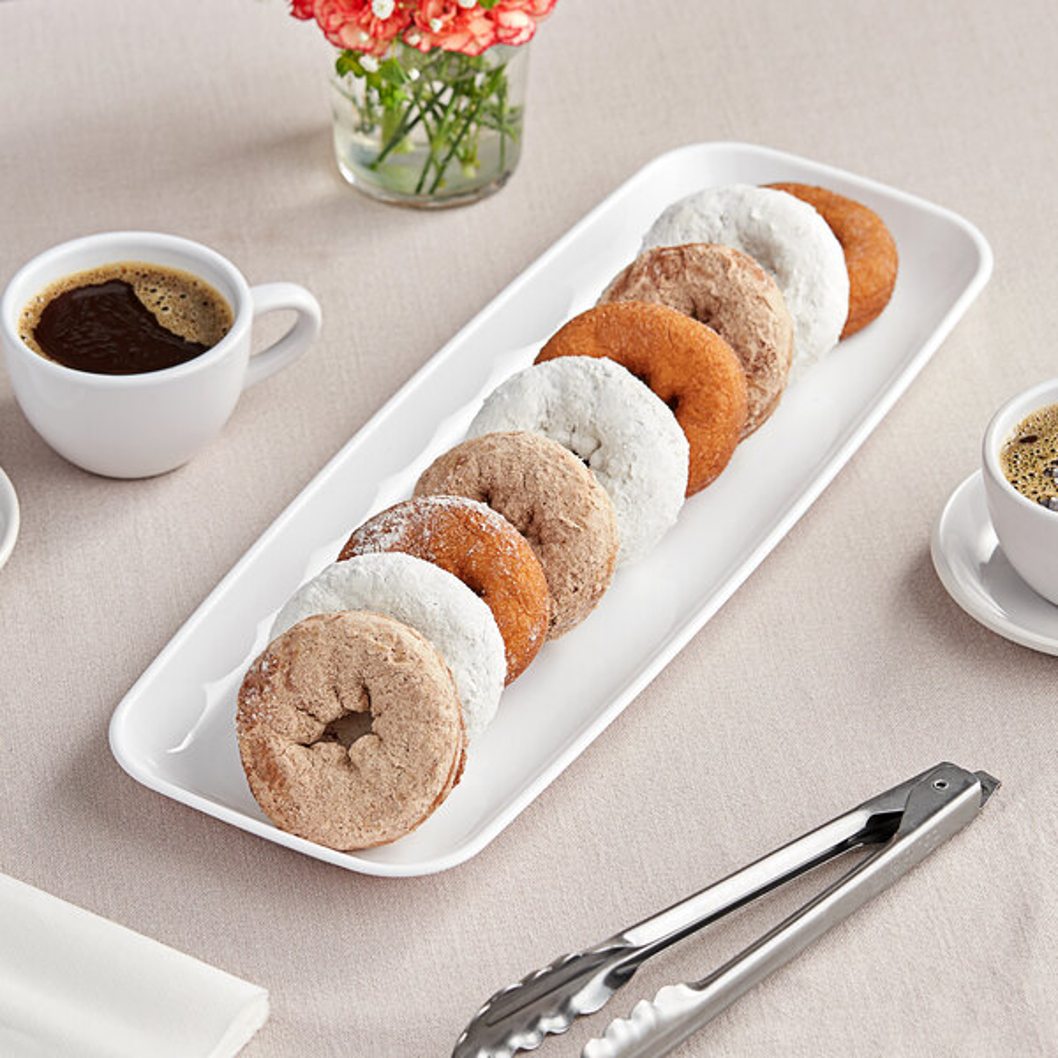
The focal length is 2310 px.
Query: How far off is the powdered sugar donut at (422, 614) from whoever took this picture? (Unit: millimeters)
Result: 768 mm
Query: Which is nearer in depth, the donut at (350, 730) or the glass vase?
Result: the donut
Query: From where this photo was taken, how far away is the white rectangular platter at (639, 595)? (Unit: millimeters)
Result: 862 mm
